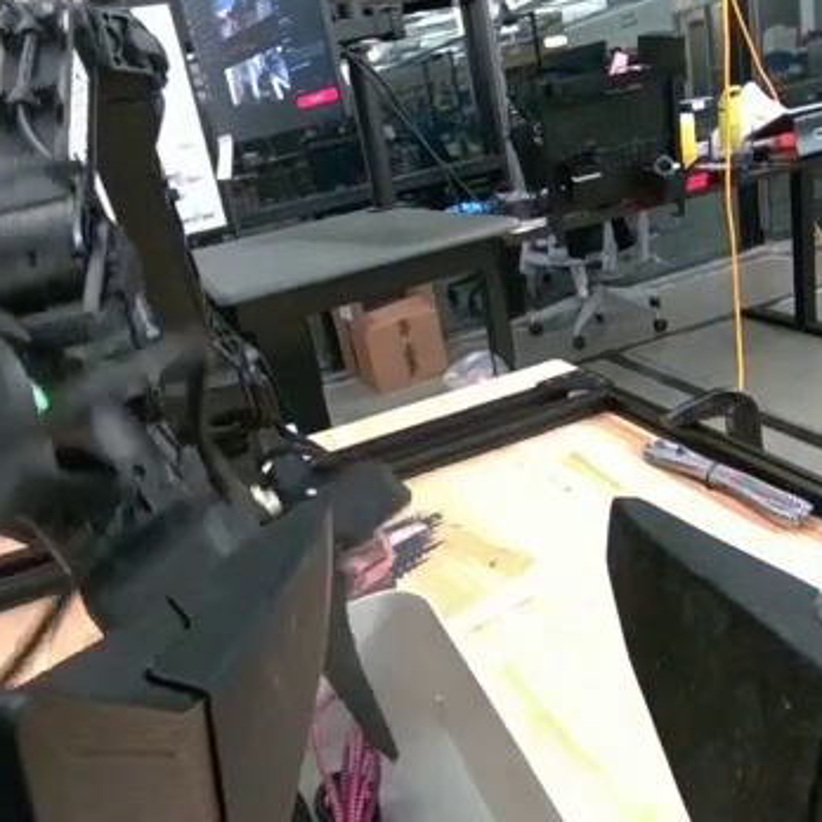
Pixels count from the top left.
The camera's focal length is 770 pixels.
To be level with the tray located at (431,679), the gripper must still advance 23.2 centimeters.
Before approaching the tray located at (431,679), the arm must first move 0.0 centimeters to the left and 22.4 centimeters down.
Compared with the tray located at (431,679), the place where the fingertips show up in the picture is higher.
